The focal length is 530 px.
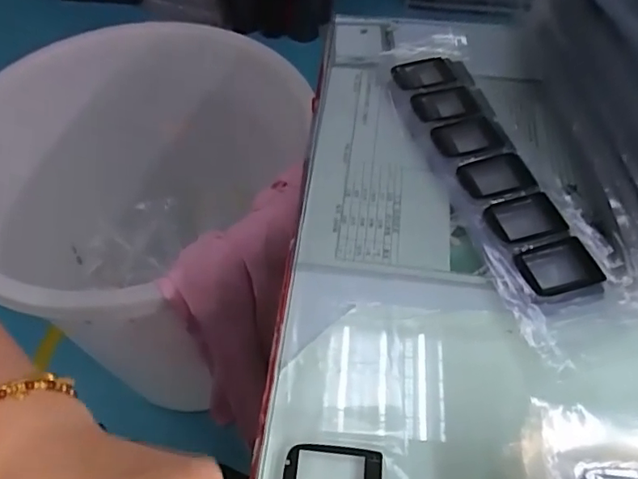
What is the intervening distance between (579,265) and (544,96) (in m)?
0.18

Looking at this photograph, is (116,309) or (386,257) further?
(116,309)

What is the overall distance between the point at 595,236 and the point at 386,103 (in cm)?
19.4

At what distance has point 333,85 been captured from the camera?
0.47 meters

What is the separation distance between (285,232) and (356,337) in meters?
0.24

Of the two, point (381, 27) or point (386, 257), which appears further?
point (381, 27)

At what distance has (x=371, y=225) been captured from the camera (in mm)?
376

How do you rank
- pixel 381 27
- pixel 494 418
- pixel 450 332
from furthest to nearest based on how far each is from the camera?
pixel 381 27 > pixel 450 332 > pixel 494 418

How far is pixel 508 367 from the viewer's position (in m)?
0.32

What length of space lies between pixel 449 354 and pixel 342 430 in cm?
8.0

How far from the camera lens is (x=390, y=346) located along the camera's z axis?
12.78 inches

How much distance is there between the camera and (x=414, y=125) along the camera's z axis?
1.407ft

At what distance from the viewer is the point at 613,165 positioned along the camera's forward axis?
1.218ft

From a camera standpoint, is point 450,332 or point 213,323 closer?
point 450,332

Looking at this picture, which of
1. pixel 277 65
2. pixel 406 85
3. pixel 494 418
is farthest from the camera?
pixel 277 65

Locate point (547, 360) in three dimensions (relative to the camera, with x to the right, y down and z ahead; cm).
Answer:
(13.7, 7.3, 31.9)

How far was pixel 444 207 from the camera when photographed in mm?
387

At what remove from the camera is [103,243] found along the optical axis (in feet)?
3.31

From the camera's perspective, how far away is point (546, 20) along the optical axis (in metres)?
0.47

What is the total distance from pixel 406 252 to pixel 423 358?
78 mm

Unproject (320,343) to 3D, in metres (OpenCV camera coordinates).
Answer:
(0.001, 0.064, 0.326)

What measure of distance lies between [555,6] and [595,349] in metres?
0.30

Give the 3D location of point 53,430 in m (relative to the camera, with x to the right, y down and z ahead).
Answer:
(-0.115, 0.083, 0.229)
